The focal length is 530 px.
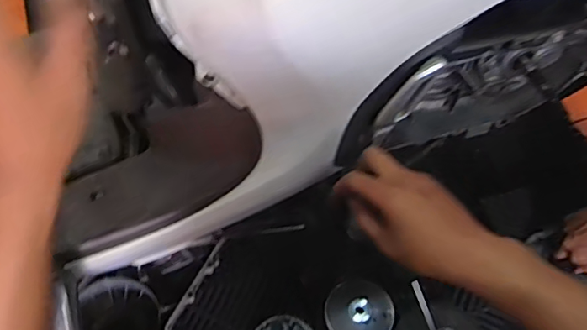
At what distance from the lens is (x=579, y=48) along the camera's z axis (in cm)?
76.2

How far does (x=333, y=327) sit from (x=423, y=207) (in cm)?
47.3

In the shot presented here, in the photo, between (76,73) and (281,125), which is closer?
(76,73)

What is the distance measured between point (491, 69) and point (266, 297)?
0.498m

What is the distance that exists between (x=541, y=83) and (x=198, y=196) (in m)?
0.490

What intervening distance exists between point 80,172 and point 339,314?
463mm

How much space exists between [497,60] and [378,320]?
1.418ft

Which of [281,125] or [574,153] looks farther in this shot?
[574,153]

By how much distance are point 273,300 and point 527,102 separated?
504mm

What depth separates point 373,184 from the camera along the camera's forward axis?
1.475ft

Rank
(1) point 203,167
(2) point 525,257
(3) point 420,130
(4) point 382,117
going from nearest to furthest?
(2) point 525,257, (4) point 382,117, (1) point 203,167, (3) point 420,130

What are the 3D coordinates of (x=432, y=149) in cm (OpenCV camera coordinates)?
(24.7, -2.8, 94.9)

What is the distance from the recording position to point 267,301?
2.869 feet

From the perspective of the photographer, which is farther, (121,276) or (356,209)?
(121,276)

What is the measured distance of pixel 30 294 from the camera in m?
0.292

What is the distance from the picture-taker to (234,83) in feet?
1.668

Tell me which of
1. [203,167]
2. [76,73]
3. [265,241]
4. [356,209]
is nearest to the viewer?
[76,73]

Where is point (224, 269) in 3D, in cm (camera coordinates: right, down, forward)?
(-11.8, 17.8, 88.8)

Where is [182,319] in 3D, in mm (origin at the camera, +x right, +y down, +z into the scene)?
(-182, 254, 857)

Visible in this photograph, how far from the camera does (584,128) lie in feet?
3.509

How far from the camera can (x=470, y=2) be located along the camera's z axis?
517 millimetres

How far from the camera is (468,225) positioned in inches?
17.15

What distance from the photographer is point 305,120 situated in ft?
1.743
